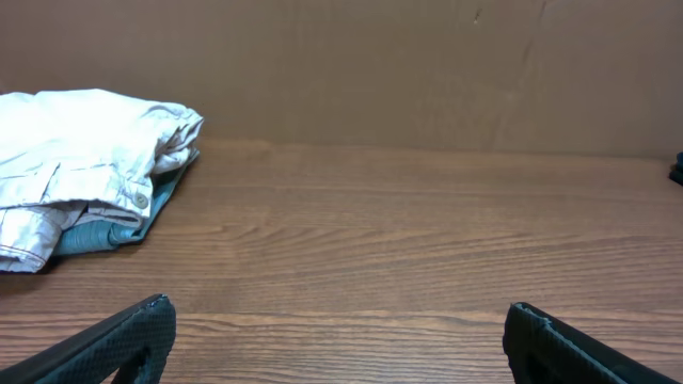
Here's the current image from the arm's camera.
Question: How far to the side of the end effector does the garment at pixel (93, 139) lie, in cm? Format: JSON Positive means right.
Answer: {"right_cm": -25.4}

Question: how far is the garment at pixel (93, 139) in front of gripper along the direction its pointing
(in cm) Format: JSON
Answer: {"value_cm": 26.7}

